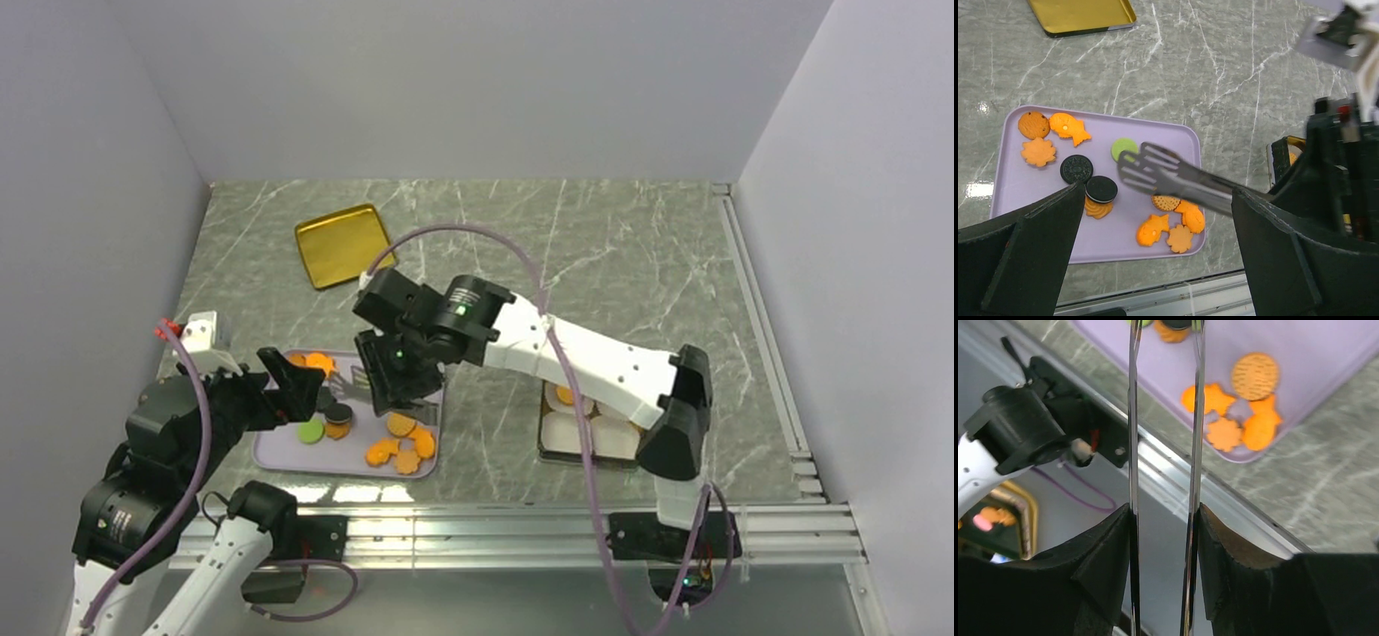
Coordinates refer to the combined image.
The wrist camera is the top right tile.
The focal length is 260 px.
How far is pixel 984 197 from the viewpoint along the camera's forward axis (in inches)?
13.00

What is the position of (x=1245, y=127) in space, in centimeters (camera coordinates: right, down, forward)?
(16.4, -6.8, 54.1)

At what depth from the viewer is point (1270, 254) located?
0.094m

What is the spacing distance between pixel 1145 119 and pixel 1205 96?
147 mm

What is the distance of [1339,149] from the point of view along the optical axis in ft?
0.473

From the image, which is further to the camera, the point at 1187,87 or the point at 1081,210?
the point at 1187,87

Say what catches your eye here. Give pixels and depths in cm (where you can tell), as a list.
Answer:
- green cookie [1123,148]
- loose cookies [1153,230]: 38.8 cm
- tray [1149,132]: 44.6 cm

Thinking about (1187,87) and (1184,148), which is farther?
(1187,87)

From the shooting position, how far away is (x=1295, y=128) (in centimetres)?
60.2

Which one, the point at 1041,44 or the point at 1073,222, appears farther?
the point at 1041,44

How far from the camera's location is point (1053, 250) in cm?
11.0

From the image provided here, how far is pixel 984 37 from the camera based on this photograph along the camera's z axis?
38.5cm

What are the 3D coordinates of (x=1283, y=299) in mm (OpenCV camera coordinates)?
(38, 45, 83)

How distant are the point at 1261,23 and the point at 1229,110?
305mm

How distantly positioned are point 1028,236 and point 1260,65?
2.118 feet

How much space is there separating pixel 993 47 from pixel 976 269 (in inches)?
17.05

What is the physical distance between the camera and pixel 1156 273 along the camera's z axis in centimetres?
38.9

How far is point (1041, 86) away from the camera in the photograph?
15.70 inches
